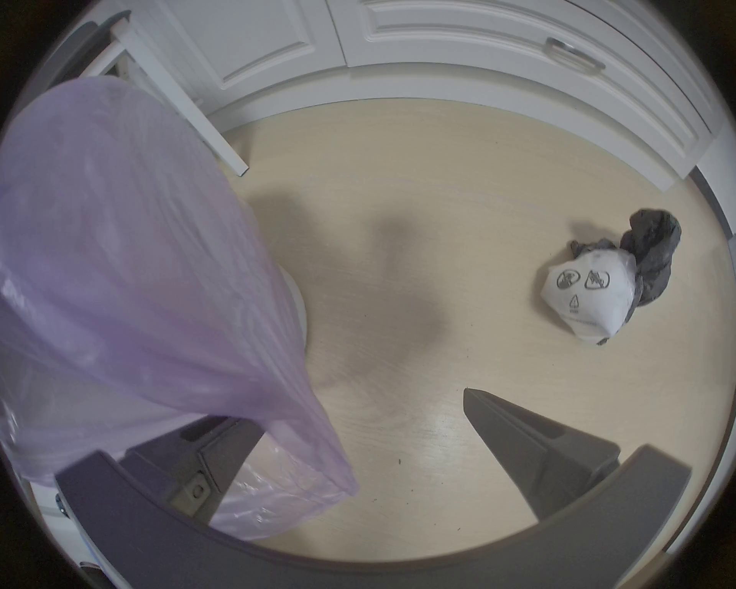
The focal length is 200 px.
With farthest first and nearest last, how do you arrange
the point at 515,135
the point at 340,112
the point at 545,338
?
the point at 340,112, the point at 515,135, the point at 545,338

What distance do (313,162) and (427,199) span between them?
20.4cm

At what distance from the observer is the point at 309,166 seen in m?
0.289

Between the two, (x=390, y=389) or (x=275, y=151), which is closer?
(x=390, y=389)

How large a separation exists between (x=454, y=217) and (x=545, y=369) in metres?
0.192

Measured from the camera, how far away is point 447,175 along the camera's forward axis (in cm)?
23.3

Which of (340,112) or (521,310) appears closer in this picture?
(521,310)

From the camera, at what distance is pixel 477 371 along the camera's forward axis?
0.168 metres

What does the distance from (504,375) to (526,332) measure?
49 mm

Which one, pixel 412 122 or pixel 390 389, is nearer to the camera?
pixel 390 389

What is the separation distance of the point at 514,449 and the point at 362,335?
0.531 ft

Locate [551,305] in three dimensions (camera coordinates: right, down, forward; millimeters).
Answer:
(179, 10, 152)

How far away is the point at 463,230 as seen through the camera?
0.208 metres

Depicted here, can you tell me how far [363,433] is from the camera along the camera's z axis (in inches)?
6.80

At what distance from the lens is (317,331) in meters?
0.211

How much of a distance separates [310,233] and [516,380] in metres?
0.289

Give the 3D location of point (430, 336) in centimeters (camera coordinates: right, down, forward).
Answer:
(6.1, 4.0, 18.6)

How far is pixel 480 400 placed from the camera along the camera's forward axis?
0.075m

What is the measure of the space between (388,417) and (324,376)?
0.251 feet

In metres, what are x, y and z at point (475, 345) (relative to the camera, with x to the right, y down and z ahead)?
(0.104, 0.048, 0.175)

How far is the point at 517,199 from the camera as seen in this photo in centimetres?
20.4

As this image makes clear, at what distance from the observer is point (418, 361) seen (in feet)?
0.600

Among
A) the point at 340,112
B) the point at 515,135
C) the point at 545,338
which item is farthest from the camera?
the point at 340,112
